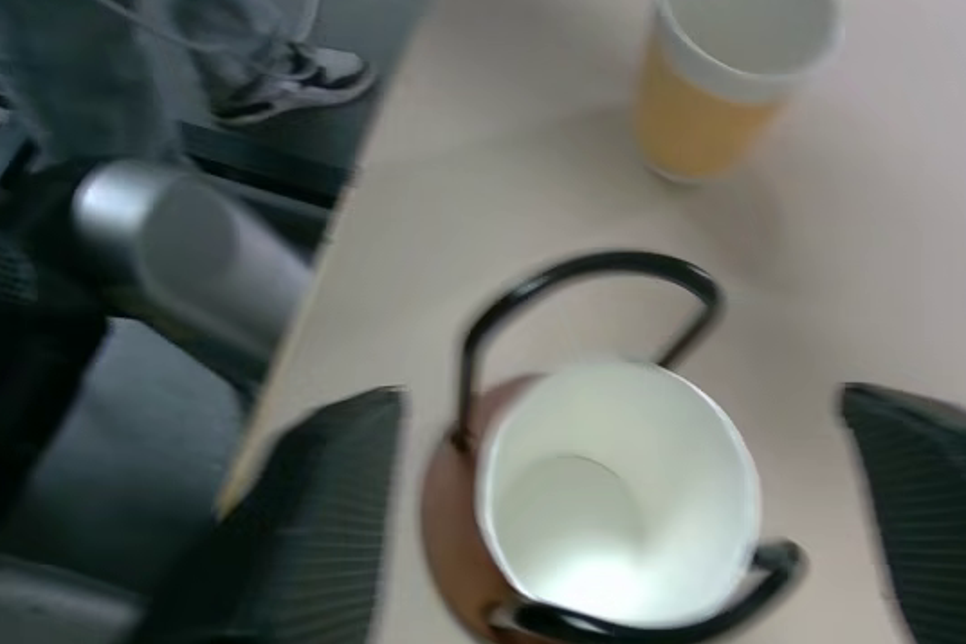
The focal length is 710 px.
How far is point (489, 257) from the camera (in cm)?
30.5
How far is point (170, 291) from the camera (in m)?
0.39
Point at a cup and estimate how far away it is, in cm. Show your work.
Position in the image: (747, 18)
Endpoints: (654, 0), (779, 109)
Size in the image = sqrt((779 - 654)^2 + (109 - 0)^2) = 166 px
Actual size: about 6.4 cm
Distance = focal length * actual size / size in the image = 710 * 6.4 / 166 = 27.4 cm
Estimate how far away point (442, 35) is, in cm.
34.5
